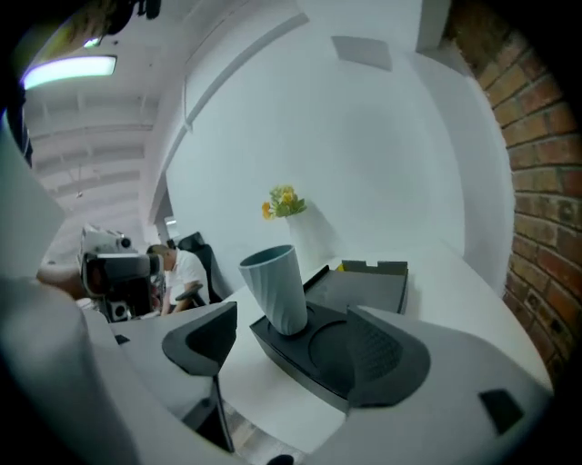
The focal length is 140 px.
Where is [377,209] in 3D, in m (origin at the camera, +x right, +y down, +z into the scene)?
(0.330, -0.097, 0.464)

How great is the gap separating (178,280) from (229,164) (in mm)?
986

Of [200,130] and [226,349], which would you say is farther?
[200,130]

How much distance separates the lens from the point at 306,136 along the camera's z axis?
0.513m

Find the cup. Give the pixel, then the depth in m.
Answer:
[277, 289], 0.155 m

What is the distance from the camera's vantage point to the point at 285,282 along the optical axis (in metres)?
0.158

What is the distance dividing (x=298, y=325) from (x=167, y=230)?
227.80 inches

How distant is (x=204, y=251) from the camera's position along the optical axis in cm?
115.1

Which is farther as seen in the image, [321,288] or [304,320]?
[321,288]

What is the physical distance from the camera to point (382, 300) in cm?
19.4

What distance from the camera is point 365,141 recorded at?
41.6cm

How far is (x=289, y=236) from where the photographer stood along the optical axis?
2.264 ft

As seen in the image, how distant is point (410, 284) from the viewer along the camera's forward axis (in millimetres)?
278

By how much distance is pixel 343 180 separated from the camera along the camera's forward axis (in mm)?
498

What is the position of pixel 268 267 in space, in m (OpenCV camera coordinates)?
(-0.024, 0.036, 0.148)

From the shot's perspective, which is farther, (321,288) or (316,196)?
(316,196)

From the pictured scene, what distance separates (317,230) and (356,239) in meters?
0.173

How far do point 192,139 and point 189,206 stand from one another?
659 millimetres

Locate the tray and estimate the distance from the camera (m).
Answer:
(359, 289), 0.245 m
